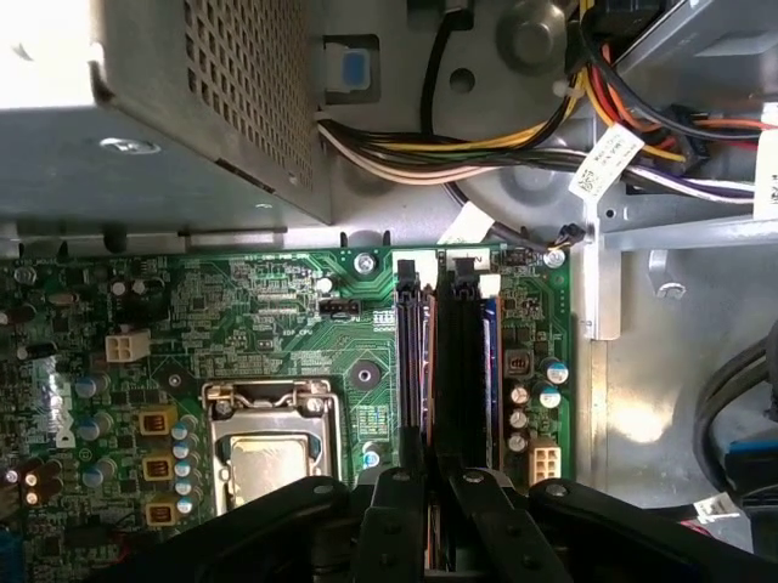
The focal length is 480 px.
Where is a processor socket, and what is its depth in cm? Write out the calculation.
Location: (274, 428)
Edges: (213, 449), (340, 435)
Size in the image = √((340 − 213)² + (449 − 435)²) = 128 px
Real size ≈ 5.0 cm
Depth = focal length × real size / size in the image = 480 × 5.0 / 128 = 18.8 cm
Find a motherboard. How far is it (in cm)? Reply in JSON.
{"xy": [176, 388], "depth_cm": 18.9}
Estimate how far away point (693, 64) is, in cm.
13.4
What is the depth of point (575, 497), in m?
0.103
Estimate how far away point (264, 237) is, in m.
0.188
